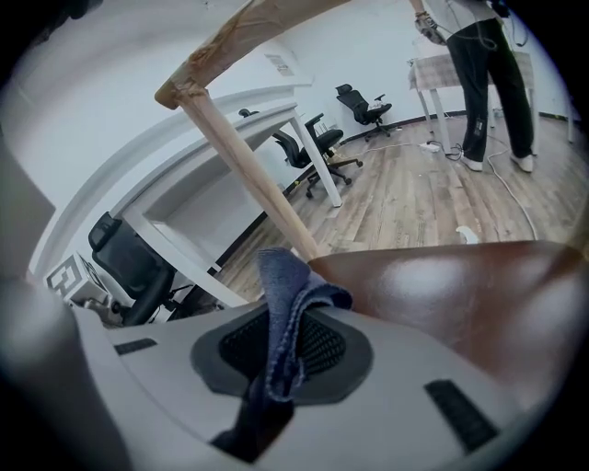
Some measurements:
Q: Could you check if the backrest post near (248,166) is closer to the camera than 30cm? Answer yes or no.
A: Yes
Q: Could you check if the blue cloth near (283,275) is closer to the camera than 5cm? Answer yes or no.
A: No
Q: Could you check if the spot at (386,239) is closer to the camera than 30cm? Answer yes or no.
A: No
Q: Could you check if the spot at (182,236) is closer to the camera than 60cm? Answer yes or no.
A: No
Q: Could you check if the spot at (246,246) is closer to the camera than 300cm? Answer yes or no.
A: Yes
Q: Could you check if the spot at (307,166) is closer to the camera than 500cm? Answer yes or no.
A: Yes
